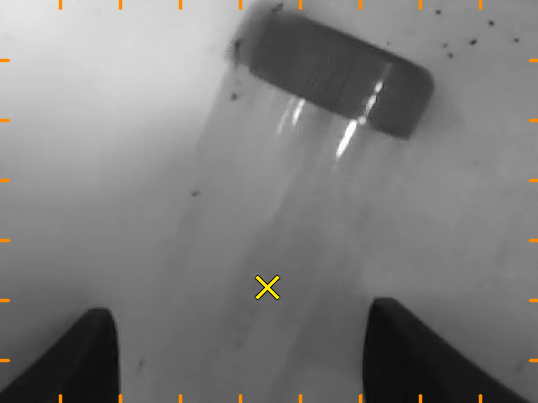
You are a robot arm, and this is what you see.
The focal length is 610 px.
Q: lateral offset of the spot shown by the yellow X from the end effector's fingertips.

right by 0.005 metres

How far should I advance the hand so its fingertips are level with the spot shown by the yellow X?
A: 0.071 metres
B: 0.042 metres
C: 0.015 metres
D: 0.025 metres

C

